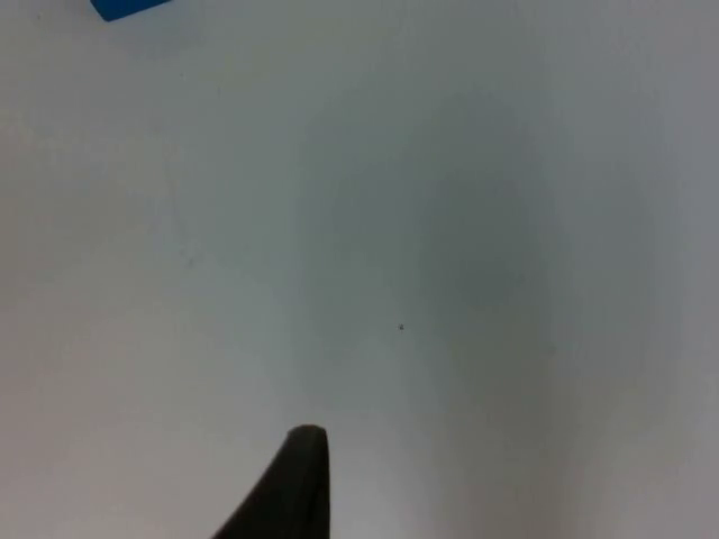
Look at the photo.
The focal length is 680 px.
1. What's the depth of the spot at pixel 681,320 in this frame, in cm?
approx. 33 centimeters
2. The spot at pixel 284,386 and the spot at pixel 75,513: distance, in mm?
approx. 116 millimeters
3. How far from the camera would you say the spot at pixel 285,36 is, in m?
approx. 0.37 meters
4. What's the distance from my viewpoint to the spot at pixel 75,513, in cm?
approx. 33 centimeters
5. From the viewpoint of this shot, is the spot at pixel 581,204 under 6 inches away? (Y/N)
N
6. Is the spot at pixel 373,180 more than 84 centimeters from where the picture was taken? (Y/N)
N
